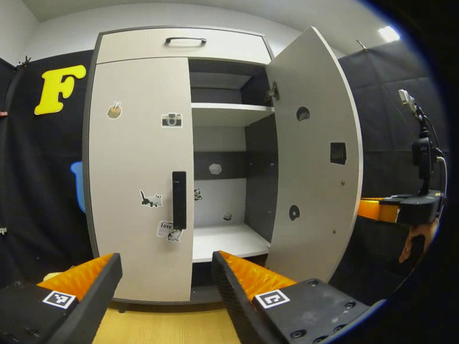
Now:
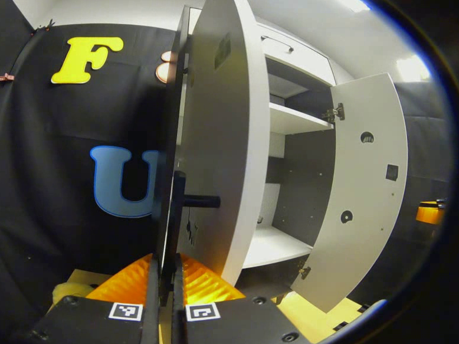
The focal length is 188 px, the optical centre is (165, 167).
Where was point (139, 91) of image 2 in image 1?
hidden
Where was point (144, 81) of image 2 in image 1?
hidden
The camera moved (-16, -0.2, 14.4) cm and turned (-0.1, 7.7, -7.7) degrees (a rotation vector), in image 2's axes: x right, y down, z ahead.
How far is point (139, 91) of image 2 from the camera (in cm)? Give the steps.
Same point in image 1: hidden, so can't triangulate
Estimated depth: about 39.8 cm
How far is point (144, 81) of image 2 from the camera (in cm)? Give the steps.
Same point in image 1: hidden, so can't triangulate
Estimated depth: about 39.8 cm
